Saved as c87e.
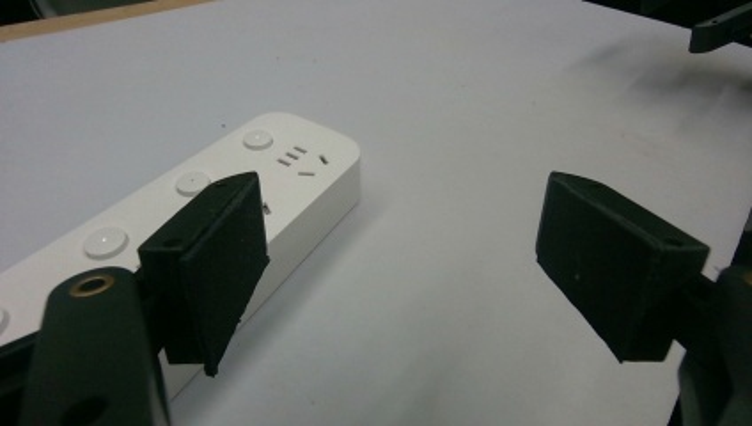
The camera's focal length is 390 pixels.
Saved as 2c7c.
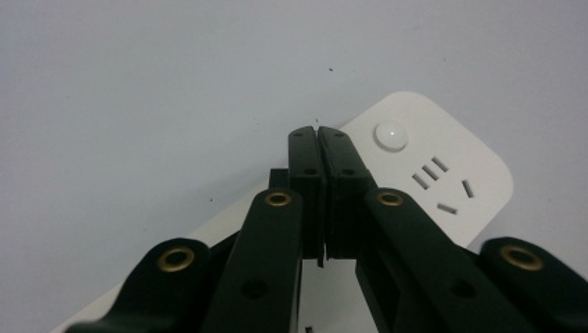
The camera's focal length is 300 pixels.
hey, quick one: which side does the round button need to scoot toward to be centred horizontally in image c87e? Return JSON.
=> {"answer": "right"}
